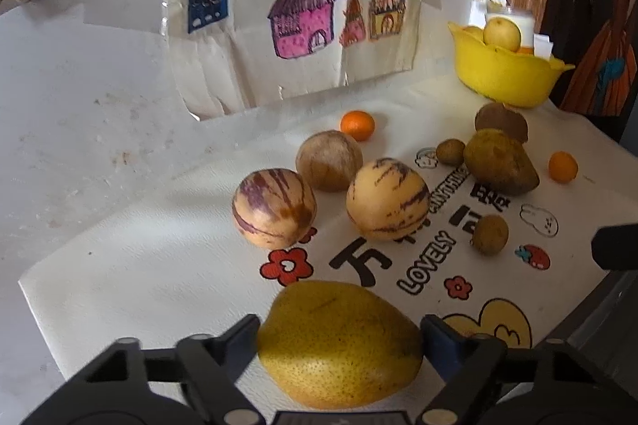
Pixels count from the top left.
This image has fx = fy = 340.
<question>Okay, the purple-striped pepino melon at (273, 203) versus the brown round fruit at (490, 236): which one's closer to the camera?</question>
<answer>The purple-striped pepino melon</answer>
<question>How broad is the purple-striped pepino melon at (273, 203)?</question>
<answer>1.9 in</answer>
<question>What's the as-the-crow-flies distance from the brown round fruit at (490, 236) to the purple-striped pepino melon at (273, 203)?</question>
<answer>5.5 in</answer>
